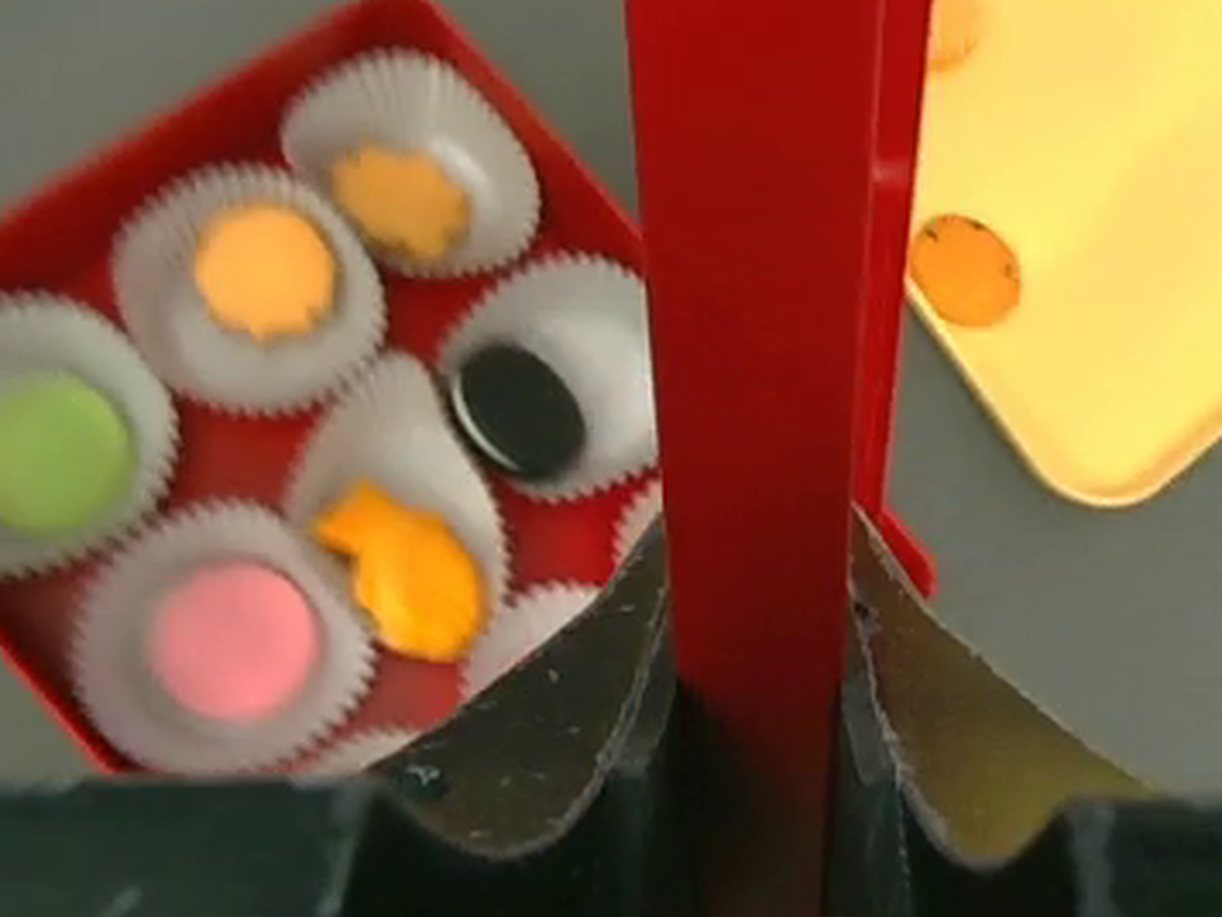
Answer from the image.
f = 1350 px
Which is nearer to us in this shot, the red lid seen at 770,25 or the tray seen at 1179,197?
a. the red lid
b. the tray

a

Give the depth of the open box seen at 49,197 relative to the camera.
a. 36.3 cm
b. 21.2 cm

a

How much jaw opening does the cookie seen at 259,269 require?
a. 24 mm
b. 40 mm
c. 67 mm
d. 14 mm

b

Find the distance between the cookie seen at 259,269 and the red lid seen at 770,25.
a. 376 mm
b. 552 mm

a

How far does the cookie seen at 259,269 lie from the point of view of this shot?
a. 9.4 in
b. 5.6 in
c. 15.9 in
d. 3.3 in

c

